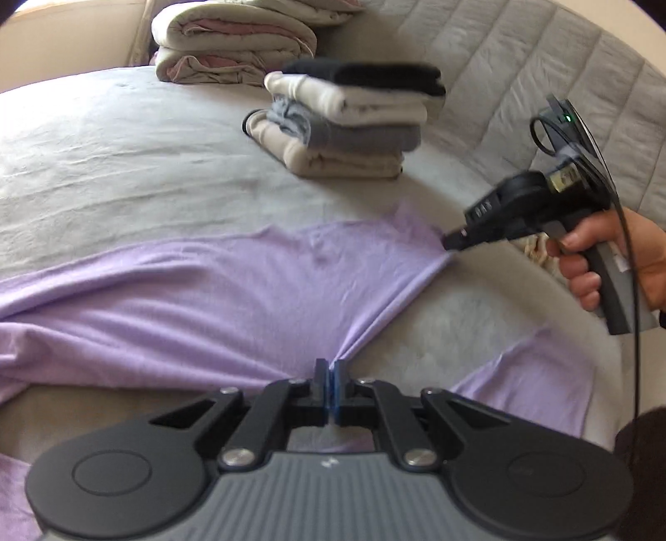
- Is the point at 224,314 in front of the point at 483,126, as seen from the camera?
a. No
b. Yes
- b. Yes
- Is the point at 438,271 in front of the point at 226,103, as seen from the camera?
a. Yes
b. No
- a. Yes
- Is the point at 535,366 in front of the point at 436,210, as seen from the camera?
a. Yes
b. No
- a. Yes
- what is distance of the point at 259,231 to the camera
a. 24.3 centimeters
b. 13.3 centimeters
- a. 24.3 centimeters
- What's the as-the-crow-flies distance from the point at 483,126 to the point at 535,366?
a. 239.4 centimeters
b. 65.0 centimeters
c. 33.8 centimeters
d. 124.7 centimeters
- b. 65.0 centimeters
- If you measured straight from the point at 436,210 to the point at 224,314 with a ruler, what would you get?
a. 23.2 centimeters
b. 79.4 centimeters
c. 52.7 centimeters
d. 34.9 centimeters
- d. 34.9 centimeters
